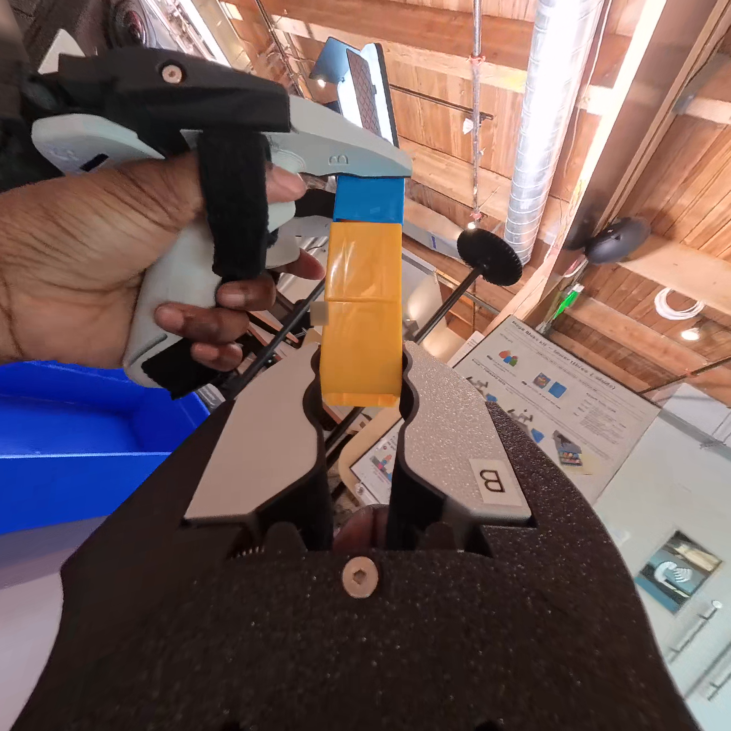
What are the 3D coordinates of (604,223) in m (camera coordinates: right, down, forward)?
(1.946, -1.155, 2.499)

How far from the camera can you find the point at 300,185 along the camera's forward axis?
0.125m

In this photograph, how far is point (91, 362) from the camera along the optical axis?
5.18 inches

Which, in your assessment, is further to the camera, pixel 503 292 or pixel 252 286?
pixel 503 292

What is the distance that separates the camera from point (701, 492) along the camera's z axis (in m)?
3.446

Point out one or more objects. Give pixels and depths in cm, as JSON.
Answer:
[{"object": "blue bin", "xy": [79, 435], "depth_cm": 39.0}, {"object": "blue block", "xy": [367, 199], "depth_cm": 13.7}, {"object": "metal duct", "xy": [542, 118], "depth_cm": 167.2}]

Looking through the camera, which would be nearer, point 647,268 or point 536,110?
point 536,110

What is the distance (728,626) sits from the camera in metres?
3.126

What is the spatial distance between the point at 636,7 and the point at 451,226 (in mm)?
1972

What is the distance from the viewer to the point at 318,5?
2915 millimetres

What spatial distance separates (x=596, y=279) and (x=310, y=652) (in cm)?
443.4

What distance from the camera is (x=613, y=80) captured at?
172.2 cm

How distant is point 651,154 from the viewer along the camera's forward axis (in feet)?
6.818

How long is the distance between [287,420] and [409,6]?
3.799 m

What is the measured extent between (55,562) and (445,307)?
1.653m

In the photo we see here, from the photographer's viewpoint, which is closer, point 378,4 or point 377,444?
point 377,444

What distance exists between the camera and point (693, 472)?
3.506 meters

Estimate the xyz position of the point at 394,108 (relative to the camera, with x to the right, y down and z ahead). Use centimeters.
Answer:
(33.5, -295.7, 352.6)
